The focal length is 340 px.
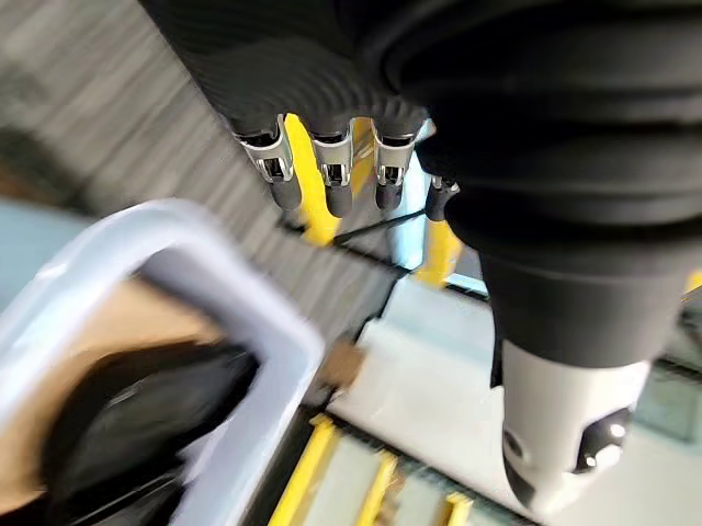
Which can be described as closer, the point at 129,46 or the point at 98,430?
the point at 98,430

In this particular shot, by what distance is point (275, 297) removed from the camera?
406 mm

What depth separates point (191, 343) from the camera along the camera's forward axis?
1.290 ft

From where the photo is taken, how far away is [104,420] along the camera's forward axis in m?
0.282

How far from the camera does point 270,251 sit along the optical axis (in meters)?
1.204

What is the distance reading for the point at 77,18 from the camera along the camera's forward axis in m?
0.569

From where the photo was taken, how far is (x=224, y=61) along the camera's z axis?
7.5 centimetres

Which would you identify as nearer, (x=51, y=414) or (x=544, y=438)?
(x=544, y=438)

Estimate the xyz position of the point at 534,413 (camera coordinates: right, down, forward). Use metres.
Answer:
(0.037, 0.027, 0.072)

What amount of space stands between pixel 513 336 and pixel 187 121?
93.0cm

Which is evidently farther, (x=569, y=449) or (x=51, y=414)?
(x=51, y=414)

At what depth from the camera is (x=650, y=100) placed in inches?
1.65

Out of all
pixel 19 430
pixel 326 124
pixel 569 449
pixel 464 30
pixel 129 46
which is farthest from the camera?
pixel 129 46

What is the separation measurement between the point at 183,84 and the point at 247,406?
2.318 feet

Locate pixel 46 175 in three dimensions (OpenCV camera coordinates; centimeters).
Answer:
(-53.2, -18.2, 58.9)

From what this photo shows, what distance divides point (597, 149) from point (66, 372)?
0.364 m

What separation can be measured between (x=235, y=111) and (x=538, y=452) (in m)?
0.111

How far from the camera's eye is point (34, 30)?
1.713 feet

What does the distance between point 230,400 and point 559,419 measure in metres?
0.492

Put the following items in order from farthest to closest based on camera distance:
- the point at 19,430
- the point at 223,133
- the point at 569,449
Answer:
the point at 223,133 → the point at 19,430 → the point at 569,449

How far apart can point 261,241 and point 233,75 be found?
1.115 metres

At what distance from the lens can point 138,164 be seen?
728 millimetres

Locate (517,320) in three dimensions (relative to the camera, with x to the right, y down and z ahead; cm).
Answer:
(3.0, 0.7, 6.5)
